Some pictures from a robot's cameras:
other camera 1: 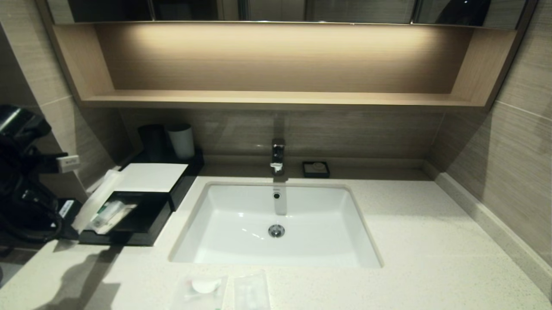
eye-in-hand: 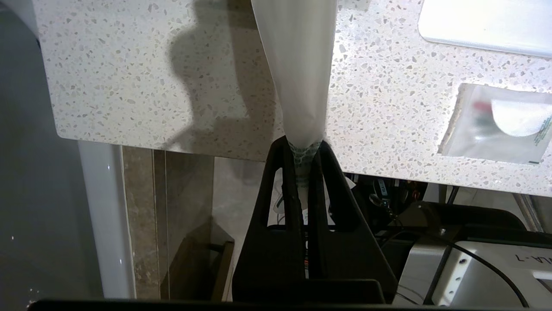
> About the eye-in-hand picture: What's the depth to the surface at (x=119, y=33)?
about 9.3 in
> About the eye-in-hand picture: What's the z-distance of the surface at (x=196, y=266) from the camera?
about 41.9 in
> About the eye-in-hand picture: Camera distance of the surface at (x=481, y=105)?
about 9.9 in
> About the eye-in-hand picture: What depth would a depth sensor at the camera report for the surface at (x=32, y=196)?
about 37.8 in
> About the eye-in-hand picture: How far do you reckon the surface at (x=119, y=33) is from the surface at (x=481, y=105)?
about 12.7 in
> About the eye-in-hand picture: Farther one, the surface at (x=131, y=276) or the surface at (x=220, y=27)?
the surface at (x=131, y=276)
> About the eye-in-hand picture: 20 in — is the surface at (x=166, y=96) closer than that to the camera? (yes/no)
yes
